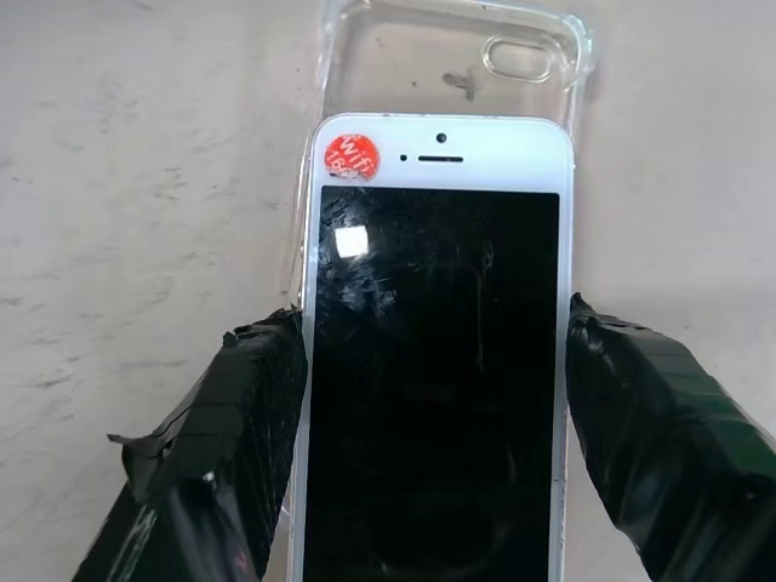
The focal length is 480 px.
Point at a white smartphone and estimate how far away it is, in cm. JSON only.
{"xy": [429, 463], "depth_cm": 9.4}
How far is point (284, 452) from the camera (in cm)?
8.1
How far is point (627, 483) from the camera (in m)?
0.07
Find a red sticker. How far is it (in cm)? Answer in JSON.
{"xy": [352, 154], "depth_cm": 9.8}
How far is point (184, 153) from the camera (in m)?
0.11
